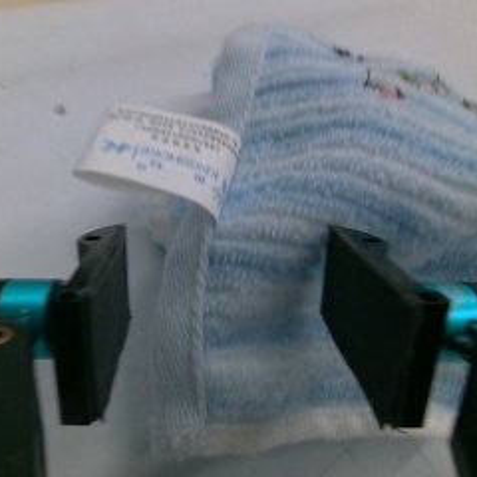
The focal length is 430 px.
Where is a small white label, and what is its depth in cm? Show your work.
Location: (161, 152)
Opposite edges: (96, 136), (230, 174)
Size in the image = √((230 − 96)² + (174 − 136)²) = 139 px
Real size ≈ 3.4 cm
Distance from the camera = focal length × real size / size in the image = 430 × 3.4 / 139 = 10.5 cm
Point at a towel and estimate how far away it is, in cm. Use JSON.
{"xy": [376, 156], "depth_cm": 10.2}
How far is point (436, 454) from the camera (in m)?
0.130
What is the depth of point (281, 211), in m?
0.102
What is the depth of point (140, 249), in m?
0.156
